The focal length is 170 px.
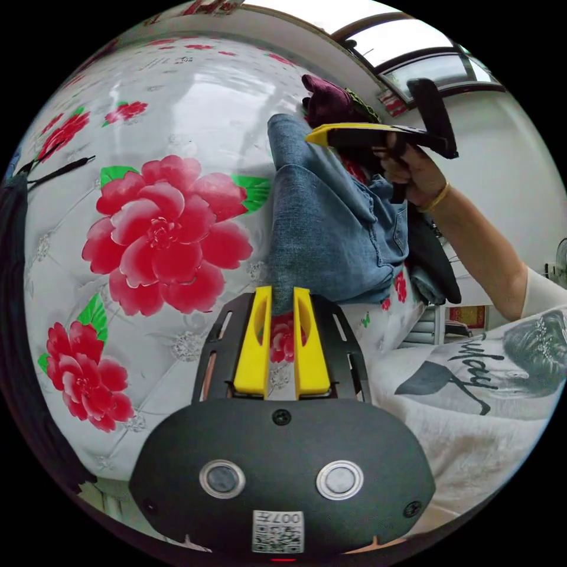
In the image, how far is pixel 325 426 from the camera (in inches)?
1.66

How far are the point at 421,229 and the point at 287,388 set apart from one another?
0.844 m

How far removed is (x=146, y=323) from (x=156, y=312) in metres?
0.017

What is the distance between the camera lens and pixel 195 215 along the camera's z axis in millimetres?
174

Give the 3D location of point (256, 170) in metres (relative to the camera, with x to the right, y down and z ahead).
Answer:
(-0.047, -0.192, 0.227)

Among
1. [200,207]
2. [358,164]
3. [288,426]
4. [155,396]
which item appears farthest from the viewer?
[358,164]

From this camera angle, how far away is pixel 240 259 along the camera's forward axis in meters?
0.201

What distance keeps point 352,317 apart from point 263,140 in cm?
40.1

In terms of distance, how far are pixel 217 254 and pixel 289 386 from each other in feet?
0.684

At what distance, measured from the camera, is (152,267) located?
145 mm

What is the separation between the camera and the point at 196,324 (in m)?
0.167

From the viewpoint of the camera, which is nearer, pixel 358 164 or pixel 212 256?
pixel 212 256

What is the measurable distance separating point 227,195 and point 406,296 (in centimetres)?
69.3

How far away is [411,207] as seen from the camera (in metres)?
0.572

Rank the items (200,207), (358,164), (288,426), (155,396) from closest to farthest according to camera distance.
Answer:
(288,426) → (155,396) → (200,207) → (358,164)

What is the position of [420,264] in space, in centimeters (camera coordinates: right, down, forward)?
(61.0, -11.2, 60.1)

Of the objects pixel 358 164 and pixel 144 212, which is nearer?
pixel 144 212

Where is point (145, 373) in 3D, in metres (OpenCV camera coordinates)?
(-0.152, 0.091, 0.128)

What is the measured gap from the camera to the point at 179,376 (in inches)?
5.85

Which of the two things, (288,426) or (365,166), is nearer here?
(288,426)

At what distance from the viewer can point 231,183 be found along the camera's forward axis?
0.203 metres

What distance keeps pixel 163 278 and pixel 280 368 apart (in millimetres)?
187

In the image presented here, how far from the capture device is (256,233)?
217mm
